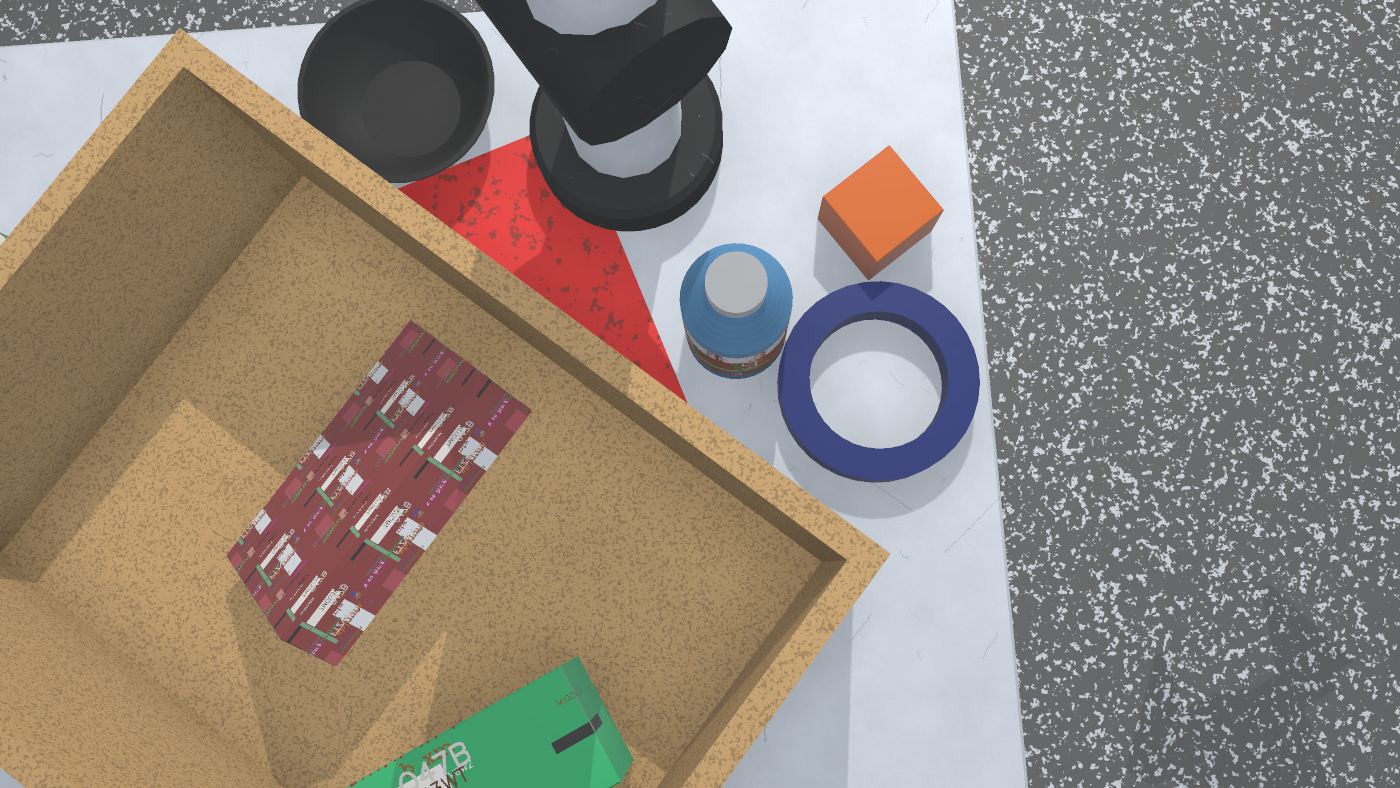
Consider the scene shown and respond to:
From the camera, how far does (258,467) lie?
2.426 feet

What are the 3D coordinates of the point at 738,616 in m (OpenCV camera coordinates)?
(0.021, 0.123, 0.721)

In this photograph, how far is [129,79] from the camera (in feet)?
2.543

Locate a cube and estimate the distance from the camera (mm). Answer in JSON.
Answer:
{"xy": [879, 212], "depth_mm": 705}

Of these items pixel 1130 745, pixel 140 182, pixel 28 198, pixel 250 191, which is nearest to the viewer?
pixel 140 182

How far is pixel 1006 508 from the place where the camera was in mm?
1351

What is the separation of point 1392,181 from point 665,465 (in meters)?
1.032

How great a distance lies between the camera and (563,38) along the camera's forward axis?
0.539 meters

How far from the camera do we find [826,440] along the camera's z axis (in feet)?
2.335

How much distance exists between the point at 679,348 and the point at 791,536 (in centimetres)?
12.8

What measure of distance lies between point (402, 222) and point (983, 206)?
0.929m

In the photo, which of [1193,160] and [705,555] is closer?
[705,555]

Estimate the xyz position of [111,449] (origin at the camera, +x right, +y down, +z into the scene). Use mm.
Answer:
(-335, 32, 743)

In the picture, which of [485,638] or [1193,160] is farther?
[1193,160]

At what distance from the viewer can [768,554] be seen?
72.5 centimetres

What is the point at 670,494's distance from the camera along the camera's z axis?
28.79 inches

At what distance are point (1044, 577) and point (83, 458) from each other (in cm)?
93.7

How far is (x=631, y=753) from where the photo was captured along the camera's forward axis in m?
0.713
